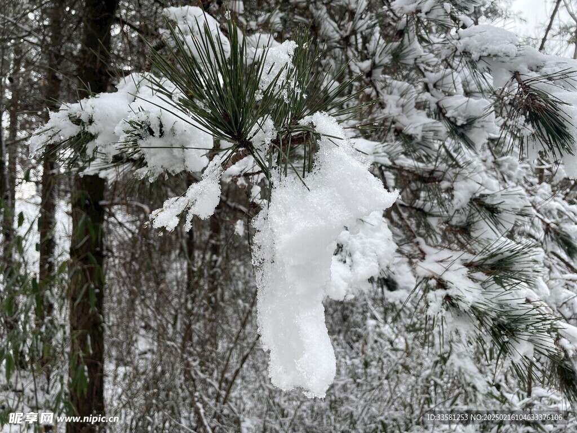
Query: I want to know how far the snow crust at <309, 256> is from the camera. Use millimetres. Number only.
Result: 287
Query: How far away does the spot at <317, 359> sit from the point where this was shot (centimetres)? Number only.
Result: 27.6
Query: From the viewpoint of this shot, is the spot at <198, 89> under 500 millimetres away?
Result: yep
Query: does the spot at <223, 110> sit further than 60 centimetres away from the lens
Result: nope
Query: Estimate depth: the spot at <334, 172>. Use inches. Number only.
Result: 12.3
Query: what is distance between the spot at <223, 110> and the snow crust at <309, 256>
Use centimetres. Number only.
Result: 12.9
